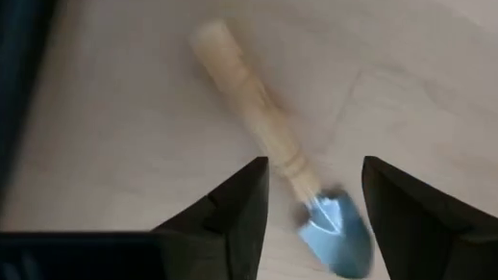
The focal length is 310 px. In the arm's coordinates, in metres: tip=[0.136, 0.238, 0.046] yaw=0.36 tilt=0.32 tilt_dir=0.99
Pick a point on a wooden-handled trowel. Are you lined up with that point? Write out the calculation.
Wooden-handled trowel: at (335, 235)
Where the gripper would land: (282, 140)
Gap right in the image: about 0.033 m
Gap up in the image: about -0.058 m
Image right, in the arm's axes = (cos(yaw), sin(yaw)) = (cos(0.36), sin(0.36)) = (0.936, 0.352)
Image up, in the arm's axes = (-sin(yaw), cos(yaw)) = (-0.352, 0.936)
Move = gap right * image right + gap up * image up = 0.033 * (0.936, 0.352) + (-0.058) * (-0.352, 0.936) = (0.051, -0.043) m
Target = tip + move = (0.136, 0.238) + (0.051, -0.043) = (0.187, 0.195) m
Length of the move = sqrt(0.051^2 + (-0.043)^2) = 0.067 m
Lined up (within 0.02 m)? 0.067 >= 0.02, so no
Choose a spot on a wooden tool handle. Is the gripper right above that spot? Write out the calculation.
Wooden tool handle: at (217, 50)
Where the gripper would land: (282, 140)
Gap right in the image: about -0.029 m
Gap up in the image: about 0.042 m
Image right, in the arm's axes = (cos(yaw), sin(yaw)) = (cos(0.36), sin(0.36)) = (0.936, 0.352)
Image up, in the arm's axes = (-sin(yaw), cos(yaw)) = (-0.352, 0.936)
Move = gap right * image right + gap up * image up = -0.029 * (0.936, 0.352) + 0.042 * (-0.352, 0.936) = (-0.042, 0.029) m
Target = tip + move = (0.136, 0.238) + (-0.042, 0.029) = (0.094, 0.267) m
Length of the move = sqrt((-0.042)^2 + 0.029^2) = 0.051 m
Lined up (within 0.02 m)? 0.051 >= 0.02, so no
